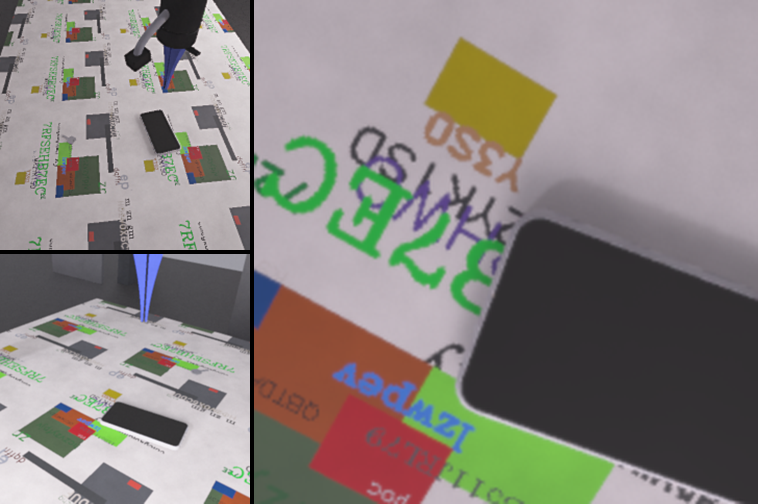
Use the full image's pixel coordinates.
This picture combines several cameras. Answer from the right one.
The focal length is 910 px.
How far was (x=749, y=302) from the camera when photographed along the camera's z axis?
0.294m

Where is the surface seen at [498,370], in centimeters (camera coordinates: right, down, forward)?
(-0.2, 4.0, 31.0)

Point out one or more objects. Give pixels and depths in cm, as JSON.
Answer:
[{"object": "phone", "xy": [692, 377], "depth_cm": 30.2}]

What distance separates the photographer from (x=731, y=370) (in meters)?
0.300

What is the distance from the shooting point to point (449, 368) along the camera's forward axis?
321 millimetres

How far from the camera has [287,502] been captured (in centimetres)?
33.9

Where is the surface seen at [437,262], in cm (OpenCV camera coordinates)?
(-2.2, 0.3, 31.4)

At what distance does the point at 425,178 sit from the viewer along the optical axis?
1.011 feet

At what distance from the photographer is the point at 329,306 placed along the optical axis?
1.056 feet

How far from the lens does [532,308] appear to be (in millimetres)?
304

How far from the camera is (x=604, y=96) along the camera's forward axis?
295 mm
